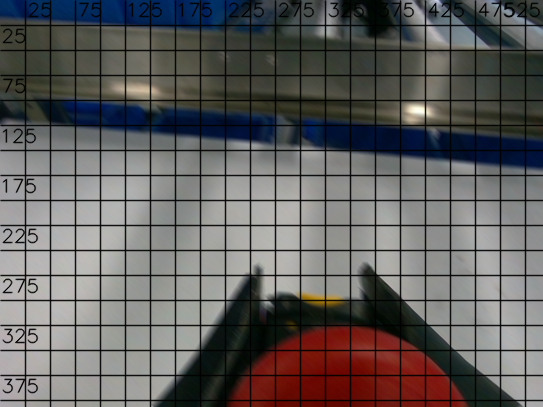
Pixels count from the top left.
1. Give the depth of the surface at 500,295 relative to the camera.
377 mm.
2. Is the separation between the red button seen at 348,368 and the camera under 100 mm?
Yes.
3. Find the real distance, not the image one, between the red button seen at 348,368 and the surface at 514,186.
538 mm.
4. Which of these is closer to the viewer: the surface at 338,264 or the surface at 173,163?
The surface at 338,264.
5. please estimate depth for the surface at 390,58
386 mm.
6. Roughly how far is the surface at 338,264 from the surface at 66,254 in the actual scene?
330 mm.
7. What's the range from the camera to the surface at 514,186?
484 mm.
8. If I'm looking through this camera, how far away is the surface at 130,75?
443 mm.
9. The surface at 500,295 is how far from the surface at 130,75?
524 mm.
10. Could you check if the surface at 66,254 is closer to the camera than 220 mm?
No.
